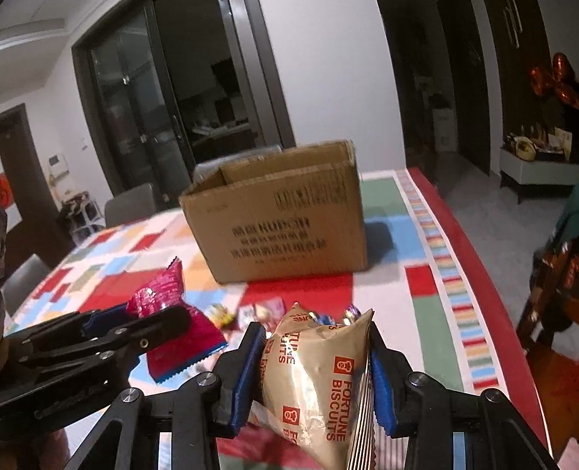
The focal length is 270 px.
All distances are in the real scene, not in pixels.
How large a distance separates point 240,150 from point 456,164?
9.099ft

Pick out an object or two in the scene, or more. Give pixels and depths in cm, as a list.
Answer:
- gold packet (320, 391): 7.3 cm

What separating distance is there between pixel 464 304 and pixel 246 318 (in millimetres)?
262

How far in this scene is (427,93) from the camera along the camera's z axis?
2.908 meters

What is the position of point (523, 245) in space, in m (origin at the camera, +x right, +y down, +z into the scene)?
(1.454, 0.032, 1.201)

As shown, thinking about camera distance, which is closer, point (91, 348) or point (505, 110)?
point (91, 348)

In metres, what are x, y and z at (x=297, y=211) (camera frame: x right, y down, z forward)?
(0.009, -0.027, 0.313)

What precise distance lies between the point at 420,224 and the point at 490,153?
8.226 ft

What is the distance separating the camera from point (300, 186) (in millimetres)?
295

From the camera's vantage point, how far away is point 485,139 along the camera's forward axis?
2.046m

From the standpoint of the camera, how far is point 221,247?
36.5 centimetres

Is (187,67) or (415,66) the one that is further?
(187,67)

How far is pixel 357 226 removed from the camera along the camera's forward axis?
30.9cm

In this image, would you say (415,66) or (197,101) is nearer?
(415,66)

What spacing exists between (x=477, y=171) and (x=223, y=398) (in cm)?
305.7

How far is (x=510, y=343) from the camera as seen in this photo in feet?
0.596

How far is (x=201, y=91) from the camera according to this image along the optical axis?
336.6cm

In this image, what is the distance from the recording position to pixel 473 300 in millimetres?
248
